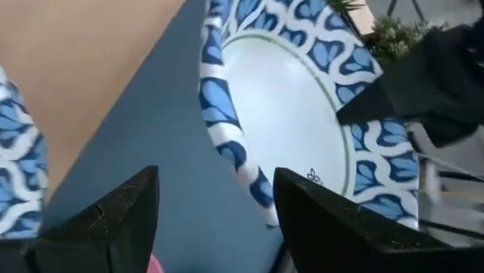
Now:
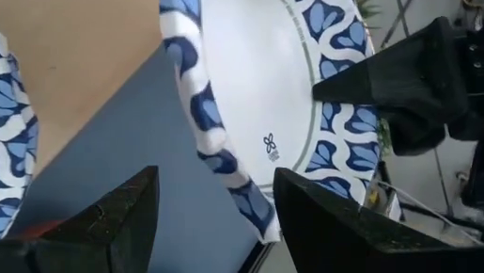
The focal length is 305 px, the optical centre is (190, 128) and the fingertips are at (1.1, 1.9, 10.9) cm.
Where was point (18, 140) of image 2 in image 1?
[27, 157]
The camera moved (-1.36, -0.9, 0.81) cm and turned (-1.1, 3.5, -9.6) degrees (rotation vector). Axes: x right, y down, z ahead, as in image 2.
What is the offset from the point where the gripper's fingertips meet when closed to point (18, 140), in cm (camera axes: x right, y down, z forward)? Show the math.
In image 1: (27, 157)
Lens distortion: small
Without the rotation = (27, 157) rotated by (1.1, -3.5, 9.6) degrees = (0, 122)
Disparity in x = 0 − 18 = -18 px
Pixels from centre = 0 − 190 = -190 px
Depth = (focal length × move right − pixels from centre × move ahead) / disparity = (305 × (-1.36) − (-190) × 0.81) / (-18) = (-414.8 − (-153.9)) / (-18) = -260.9 / (-18) = 14.5 cm
Right of the camera = (x − centre x) × depth / focal length = (18 − 190) × 14.5 / 305 = -8.2 cm
Down from the camera = (y − centre y) × depth / focal length = (140 − 128) × 14.5 / 305 = 0.6 cm
Offset = (right, down, depth) − fingertips = (-8.2, 0.6, 14.5) − (1.1, 1.9, 10.9) = (-9.3, -1.3, 3.6) cm
Between the fingers? no
